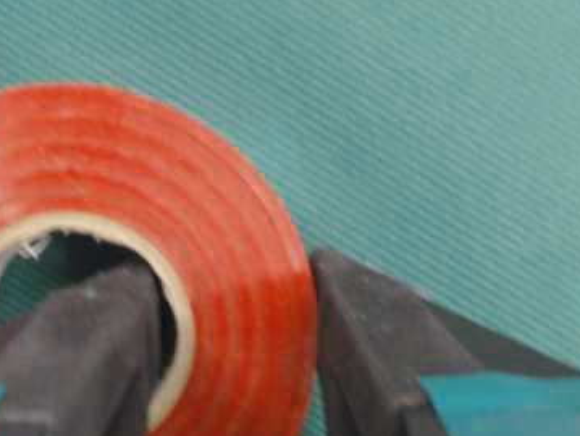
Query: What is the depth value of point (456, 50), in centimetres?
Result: Approximately 17 centimetres
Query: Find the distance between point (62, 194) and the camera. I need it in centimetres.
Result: Approximately 14 centimetres
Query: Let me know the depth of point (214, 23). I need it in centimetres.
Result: Approximately 17 centimetres
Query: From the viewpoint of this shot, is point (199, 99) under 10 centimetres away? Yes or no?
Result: No
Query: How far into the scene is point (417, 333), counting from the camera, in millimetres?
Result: Approximately 119 millimetres
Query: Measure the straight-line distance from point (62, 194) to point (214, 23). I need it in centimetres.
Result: Approximately 5 centimetres
